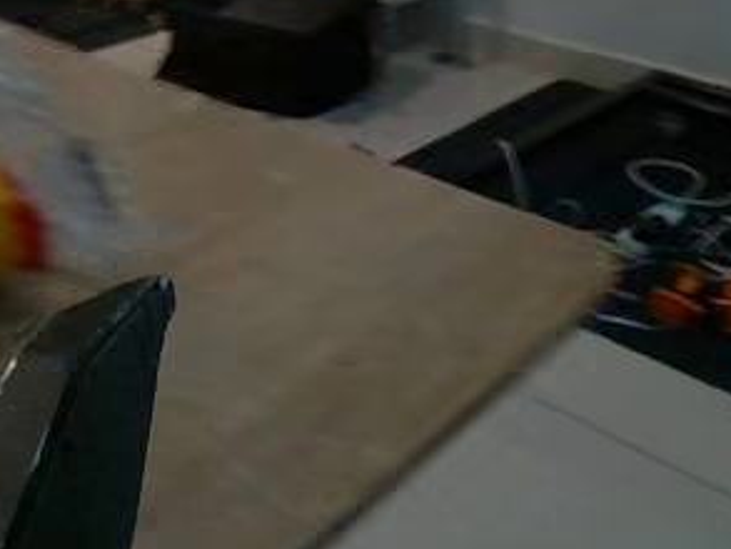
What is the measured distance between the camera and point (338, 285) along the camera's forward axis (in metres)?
0.371

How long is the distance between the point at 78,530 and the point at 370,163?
0.383 meters

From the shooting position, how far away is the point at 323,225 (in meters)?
0.410

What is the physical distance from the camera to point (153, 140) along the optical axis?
18.75 inches

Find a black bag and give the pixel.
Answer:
(268, 38)

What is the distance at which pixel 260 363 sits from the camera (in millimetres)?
332

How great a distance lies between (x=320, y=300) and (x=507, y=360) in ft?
0.235

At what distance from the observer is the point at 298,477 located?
0.944 ft

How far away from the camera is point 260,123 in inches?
19.56

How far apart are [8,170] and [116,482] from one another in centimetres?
28.0

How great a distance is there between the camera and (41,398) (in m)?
0.082

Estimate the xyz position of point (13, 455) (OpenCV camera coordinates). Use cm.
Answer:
(-2.6, 1.3, 7.6)

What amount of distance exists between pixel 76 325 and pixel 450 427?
0.224 meters

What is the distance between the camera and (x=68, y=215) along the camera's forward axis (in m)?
0.363

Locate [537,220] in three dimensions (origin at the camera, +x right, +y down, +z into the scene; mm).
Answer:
(72, -23, 413)
